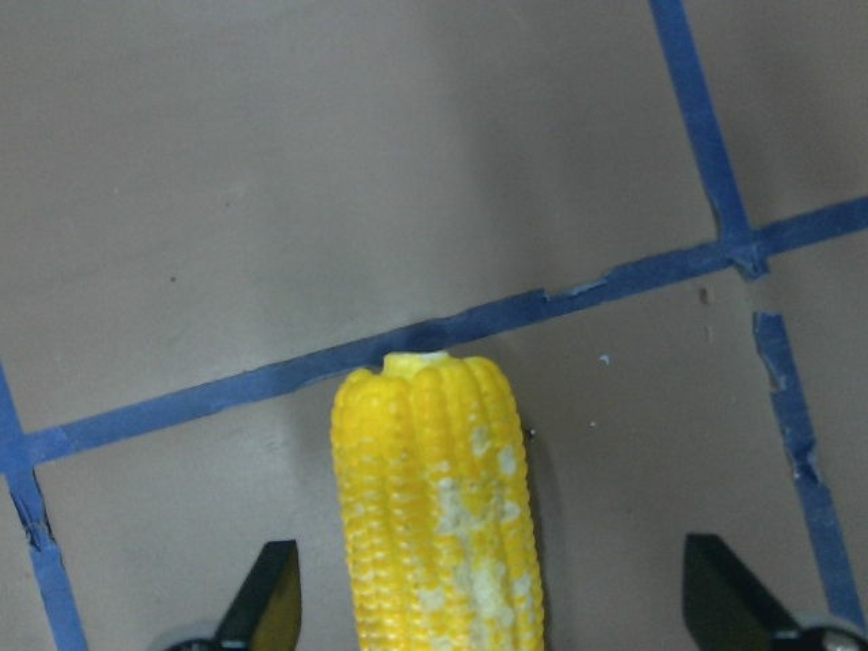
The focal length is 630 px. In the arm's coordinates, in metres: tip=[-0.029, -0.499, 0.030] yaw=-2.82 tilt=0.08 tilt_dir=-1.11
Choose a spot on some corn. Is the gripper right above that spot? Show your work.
Corn: at (426, 433)
Spot straight below the gripper: (486, 553)
Offset right in the image: about -0.015 m
Offset up in the image: about 0.032 m
Image right, in the arm's axes = (cos(yaw), sin(yaw)) = (cos(-2.82), sin(-2.82)) = (-0.949, -0.316)
Image up, in the arm's axes = (-sin(yaw), cos(yaw)) = (0.316, -0.949)
Move = offset right * image right + offset up * image up = -0.015 * (-0.949, -0.316) + 0.032 * (0.316, -0.949) = (0.024, -0.026) m
Target = tip + move = (-0.029, -0.499) + (0.024, -0.026) = (-0.005, -0.525) m
Length of the move = sqrt(0.024^2 + (-0.026)^2) = 0.035 m
Lined up (within 0.02 m)? 0.035 >= 0.02, so no
